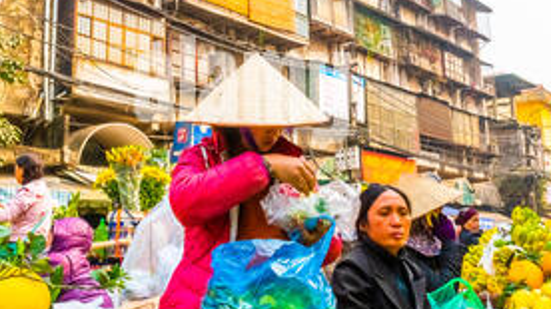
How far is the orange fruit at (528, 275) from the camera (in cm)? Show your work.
Opposite edges: (507, 275), (544, 275)
Physical span: about 22.9 cm
Span in the image = 544 - 507 = 37 px
Focal length: about 600 px
Distance from the camera = focal length * physical span / span in the image = 600 * 22.9 / 37 = 371.4 cm
